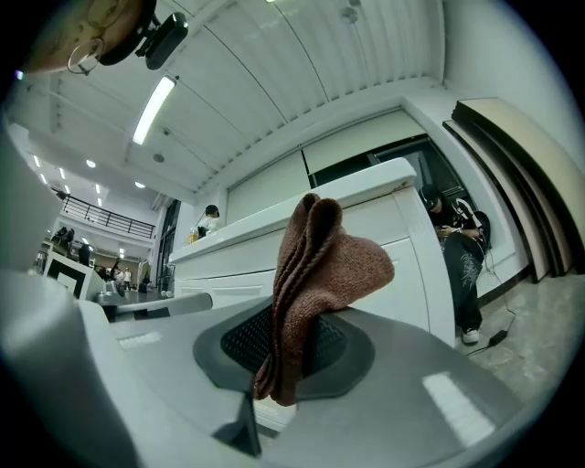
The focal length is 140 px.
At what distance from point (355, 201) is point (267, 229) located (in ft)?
0.70

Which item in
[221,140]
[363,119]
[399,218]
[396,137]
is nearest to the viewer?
[399,218]

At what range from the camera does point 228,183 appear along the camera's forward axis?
2643mm

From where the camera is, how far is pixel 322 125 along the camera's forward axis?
5.701 ft

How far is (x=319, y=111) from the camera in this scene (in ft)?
5.57

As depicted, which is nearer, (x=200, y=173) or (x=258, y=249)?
(x=258, y=249)

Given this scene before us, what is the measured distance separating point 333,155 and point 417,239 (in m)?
1.88

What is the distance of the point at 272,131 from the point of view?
2.04 metres

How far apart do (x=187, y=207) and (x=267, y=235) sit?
13.916ft

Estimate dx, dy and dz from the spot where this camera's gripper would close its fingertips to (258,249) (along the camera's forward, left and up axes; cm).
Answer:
(25.7, 8.4, 0.1)

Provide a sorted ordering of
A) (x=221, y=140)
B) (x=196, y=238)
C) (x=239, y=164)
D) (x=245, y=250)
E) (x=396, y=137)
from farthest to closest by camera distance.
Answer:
1. (x=239, y=164)
2. (x=221, y=140)
3. (x=396, y=137)
4. (x=196, y=238)
5. (x=245, y=250)

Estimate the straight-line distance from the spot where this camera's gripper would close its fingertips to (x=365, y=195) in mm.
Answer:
236

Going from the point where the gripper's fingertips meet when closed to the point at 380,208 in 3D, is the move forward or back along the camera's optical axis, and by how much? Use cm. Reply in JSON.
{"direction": "forward", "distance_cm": 13.8}

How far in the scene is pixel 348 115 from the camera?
5.144 ft

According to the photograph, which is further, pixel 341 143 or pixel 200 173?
pixel 200 173

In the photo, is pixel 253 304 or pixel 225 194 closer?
pixel 253 304

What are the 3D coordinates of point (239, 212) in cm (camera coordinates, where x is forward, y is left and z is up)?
(240.0, 96.3, 31.2)

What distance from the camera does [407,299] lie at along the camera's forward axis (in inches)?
7.14

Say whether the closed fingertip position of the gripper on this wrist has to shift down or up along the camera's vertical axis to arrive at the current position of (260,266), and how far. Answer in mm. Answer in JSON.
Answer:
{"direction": "down", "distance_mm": 43}

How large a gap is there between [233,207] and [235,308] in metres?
2.73

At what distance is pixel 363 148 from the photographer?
1.53m

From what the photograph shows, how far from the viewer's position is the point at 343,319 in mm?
69

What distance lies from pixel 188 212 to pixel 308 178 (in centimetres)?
338.0

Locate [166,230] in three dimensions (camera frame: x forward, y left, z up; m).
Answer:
(3.877, 4.415, -0.040)

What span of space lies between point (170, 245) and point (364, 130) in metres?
5.57

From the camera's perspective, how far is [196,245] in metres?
0.47

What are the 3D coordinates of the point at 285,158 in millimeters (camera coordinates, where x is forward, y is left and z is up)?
(2160, 107, 1193)
